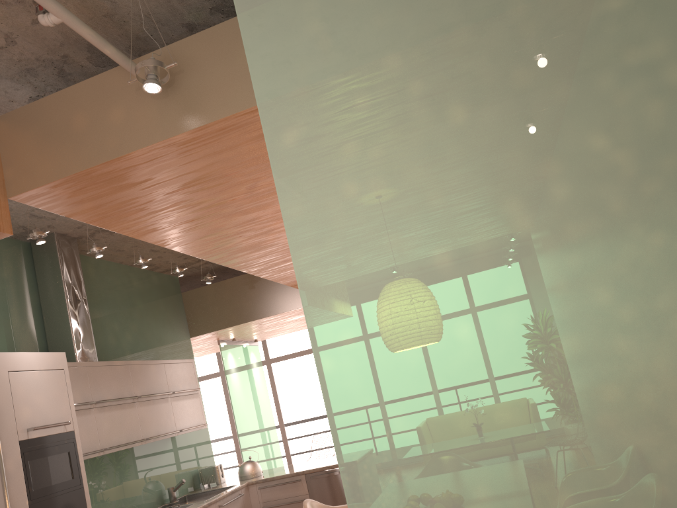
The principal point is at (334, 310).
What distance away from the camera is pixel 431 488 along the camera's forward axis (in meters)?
1.04

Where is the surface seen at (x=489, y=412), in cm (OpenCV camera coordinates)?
(27, 18, 102)

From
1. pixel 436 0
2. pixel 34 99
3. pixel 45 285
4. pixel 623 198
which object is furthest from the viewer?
pixel 45 285

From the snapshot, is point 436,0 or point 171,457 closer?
point 436,0

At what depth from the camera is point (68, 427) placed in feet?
12.6

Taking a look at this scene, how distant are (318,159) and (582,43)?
0.51 metres

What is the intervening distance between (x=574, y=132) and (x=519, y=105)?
0.35ft

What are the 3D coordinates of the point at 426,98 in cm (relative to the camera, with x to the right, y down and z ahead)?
(17, -40, 109)

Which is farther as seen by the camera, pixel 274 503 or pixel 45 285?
pixel 274 503

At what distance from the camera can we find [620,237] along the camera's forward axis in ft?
3.23

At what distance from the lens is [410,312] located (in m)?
1.07

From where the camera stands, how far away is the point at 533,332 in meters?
1.01

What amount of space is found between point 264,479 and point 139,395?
1603mm

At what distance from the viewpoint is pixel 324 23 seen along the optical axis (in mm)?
1157

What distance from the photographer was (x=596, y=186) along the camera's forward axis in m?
1.00

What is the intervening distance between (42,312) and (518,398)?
184 inches

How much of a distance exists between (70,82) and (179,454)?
14.1 ft

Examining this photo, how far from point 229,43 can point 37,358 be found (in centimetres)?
243

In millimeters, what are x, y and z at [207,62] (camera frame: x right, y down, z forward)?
(-528, -1032, 2428)

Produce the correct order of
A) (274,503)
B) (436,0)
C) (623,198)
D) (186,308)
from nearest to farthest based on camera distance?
1. (623,198)
2. (436,0)
3. (274,503)
4. (186,308)

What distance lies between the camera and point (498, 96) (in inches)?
41.5

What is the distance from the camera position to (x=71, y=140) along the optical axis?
8.50ft

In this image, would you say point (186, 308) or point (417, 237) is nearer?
point (417, 237)
